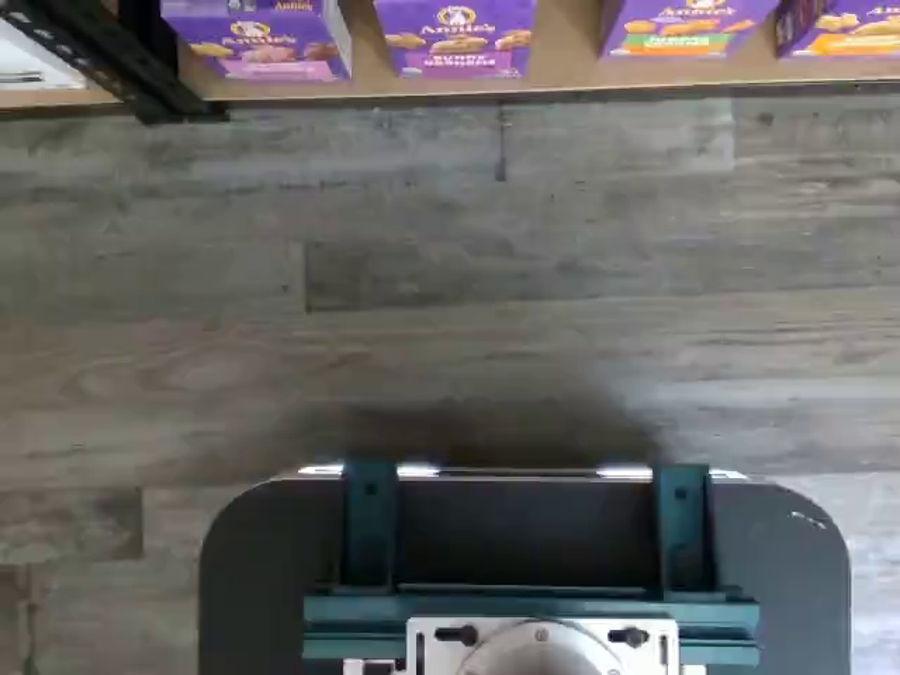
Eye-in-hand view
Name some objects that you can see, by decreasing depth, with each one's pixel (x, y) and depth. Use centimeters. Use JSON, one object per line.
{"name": "purple snack box", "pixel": [425, 38], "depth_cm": 80.3}
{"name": "purple snack box", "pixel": [245, 40], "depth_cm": 78.1}

